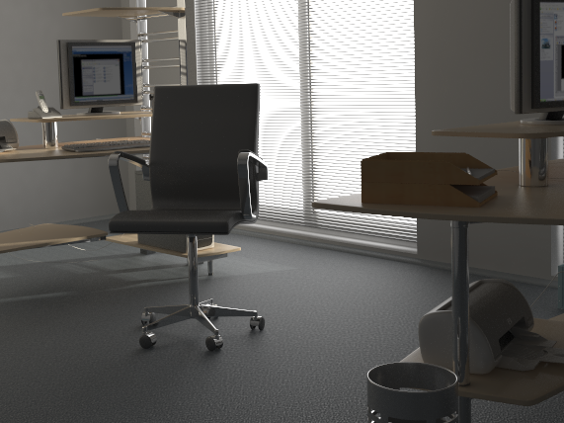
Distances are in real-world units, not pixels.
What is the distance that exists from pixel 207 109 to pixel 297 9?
6.21 feet

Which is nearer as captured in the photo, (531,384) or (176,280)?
(531,384)

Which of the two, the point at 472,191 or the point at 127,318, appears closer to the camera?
the point at 472,191

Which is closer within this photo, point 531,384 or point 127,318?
point 531,384

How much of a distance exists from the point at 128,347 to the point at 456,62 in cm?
231

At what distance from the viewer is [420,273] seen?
188 inches

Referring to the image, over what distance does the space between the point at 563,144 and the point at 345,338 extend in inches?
61.9

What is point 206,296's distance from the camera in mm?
4343

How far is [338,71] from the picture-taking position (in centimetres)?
532

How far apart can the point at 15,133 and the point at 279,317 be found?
174 cm

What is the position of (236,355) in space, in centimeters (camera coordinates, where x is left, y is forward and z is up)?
(18, 344, -56)

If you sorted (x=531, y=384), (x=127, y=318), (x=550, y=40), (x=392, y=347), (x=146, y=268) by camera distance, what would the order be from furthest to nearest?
(x=146, y=268) → (x=127, y=318) → (x=392, y=347) → (x=550, y=40) → (x=531, y=384)

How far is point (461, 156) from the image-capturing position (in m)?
2.45

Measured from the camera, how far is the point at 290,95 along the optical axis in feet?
18.5

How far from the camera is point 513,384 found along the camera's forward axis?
2288mm

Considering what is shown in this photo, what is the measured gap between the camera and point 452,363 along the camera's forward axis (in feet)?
7.52

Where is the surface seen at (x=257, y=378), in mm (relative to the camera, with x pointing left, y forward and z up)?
(91, 3186, -595)

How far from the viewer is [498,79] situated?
14.7 feet

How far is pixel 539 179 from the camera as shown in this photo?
258cm

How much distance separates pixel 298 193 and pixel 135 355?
259 cm

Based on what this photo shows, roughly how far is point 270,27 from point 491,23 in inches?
71.3

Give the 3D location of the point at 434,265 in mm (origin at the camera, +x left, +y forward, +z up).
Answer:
(-828, 4895, -291)

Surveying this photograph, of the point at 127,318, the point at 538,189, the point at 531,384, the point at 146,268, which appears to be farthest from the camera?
the point at 146,268
